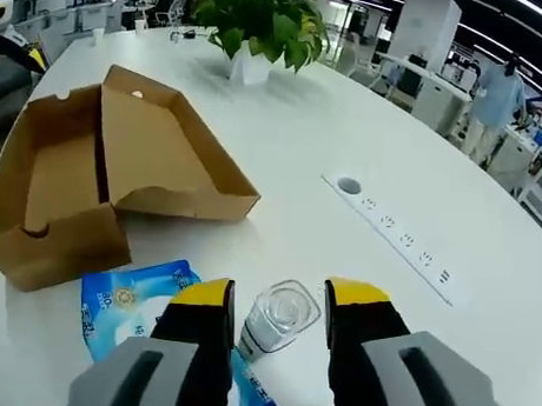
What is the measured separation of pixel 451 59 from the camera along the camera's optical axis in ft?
12.838

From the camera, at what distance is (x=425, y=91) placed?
7.466 feet

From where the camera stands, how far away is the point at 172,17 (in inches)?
155.29

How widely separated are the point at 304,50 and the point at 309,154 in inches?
11.67

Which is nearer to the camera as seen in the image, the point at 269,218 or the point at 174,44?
the point at 269,218

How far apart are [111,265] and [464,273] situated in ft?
1.540

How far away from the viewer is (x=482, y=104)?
1.544m

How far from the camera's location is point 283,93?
2.044ft

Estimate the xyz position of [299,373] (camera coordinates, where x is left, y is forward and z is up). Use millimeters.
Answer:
(-24, 187, -158)

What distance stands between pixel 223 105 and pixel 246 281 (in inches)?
15.82

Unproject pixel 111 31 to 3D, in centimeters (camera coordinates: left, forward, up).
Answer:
(140.7, 141.1, 140.6)

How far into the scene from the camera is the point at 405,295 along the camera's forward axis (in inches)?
10.18

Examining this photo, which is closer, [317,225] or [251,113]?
[317,225]

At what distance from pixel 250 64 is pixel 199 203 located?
519mm

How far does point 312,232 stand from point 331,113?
0.401 metres

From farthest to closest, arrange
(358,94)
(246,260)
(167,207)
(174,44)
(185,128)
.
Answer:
(174,44) > (358,94) > (185,128) > (246,260) > (167,207)

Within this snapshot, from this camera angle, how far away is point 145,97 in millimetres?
380

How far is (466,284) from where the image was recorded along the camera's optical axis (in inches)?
10.90

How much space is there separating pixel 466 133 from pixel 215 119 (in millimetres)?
2588

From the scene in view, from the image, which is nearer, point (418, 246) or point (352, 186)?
point (418, 246)

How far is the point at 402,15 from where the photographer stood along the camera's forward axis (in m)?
3.600

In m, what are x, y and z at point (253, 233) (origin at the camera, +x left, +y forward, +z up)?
(0.020, 0.292, -0.036)

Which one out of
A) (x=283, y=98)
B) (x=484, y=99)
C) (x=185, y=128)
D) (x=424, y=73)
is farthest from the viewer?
(x=424, y=73)
